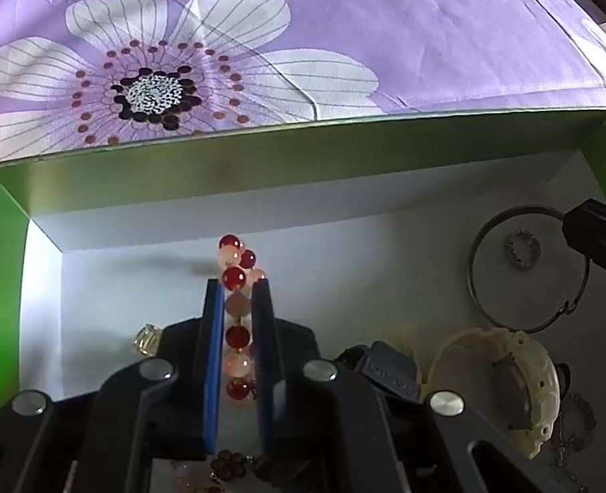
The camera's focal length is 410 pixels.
**The point at <385, 21> is it farther from camera than the point at <164, 156>? (yes/no)**
yes

**Hey, which is nearer the camera, the point at <320, 111> or the point at <491, 141>?**
the point at <491, 141>

**From where the camera stands, is the point at <371, 226> or the point at <324, 0> closer?**
the point at <371, 226>

**What's the depth of the point at <458, 5> in this frame, in inches?**
about 11.6 inches

**How far is the point at <164, 156> from the point at <371, 226>, in inches?**
about 4.2 inches

**Say how far the point at <320, 111> is from the point at <385, 21>. Give it in inches.**
about 4.5 inches

